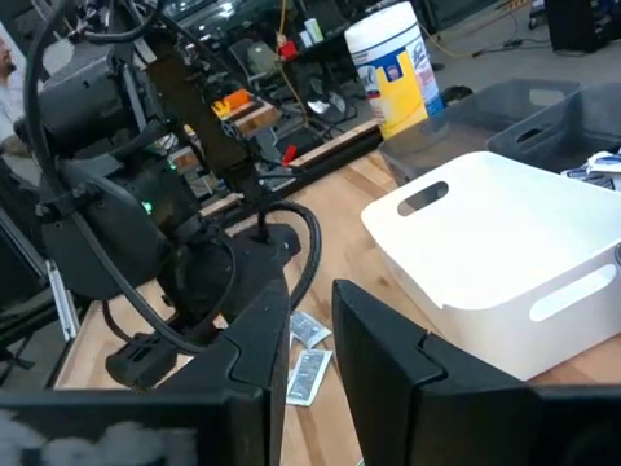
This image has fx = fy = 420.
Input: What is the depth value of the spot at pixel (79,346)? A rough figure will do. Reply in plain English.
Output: The spot at pixel (79,346) sits 63cm from the camera.
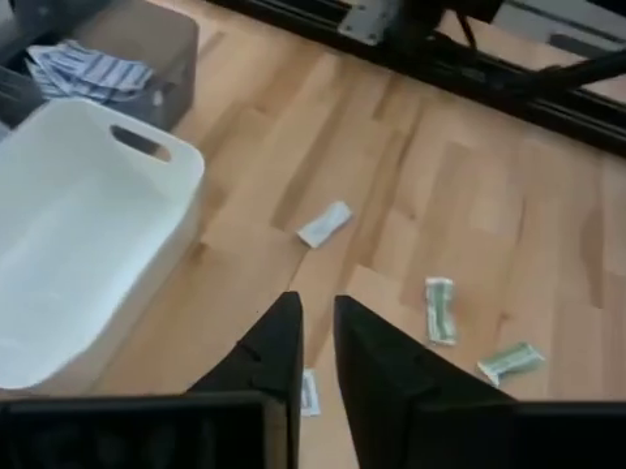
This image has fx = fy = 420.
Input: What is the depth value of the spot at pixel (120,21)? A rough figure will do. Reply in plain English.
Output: The spot at pixel (120,21) sits 49cm from the camera.
